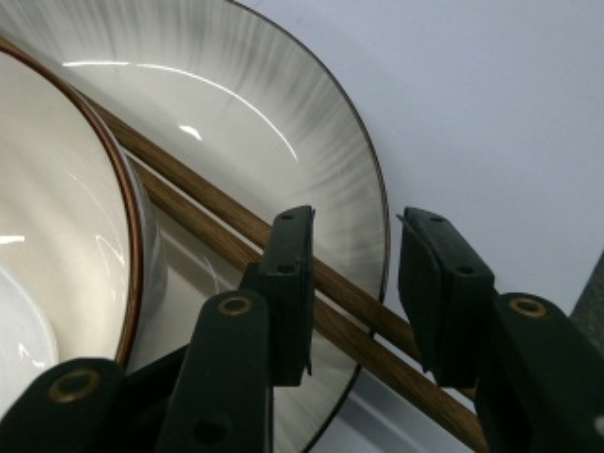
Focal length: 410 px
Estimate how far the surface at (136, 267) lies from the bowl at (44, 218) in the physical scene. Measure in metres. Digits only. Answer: 0.073
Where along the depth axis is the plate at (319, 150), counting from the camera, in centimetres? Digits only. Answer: 14.0
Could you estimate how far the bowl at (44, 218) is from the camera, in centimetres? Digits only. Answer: 12.9
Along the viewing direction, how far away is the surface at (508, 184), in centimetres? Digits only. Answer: 16.1
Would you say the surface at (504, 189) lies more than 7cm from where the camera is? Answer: yes
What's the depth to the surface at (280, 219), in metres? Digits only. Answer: 0.096
